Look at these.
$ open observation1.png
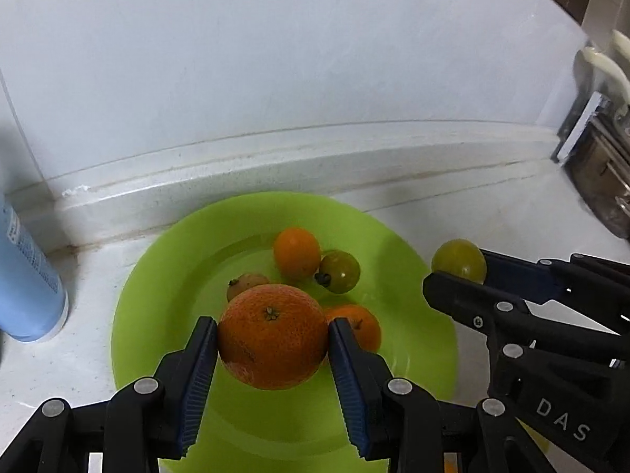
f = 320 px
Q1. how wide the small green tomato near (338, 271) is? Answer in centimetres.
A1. 2.9 centimeters

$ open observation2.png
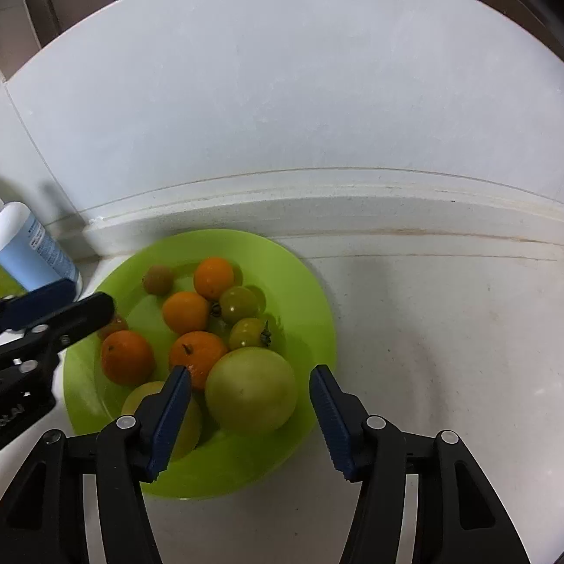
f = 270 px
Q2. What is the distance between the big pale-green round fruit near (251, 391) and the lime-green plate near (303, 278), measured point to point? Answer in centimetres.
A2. 10.3 centimeters

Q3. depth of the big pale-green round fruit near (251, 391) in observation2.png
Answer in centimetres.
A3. 11.8 centimeters

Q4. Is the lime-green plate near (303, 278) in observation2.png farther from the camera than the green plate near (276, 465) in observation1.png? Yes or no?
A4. Yes

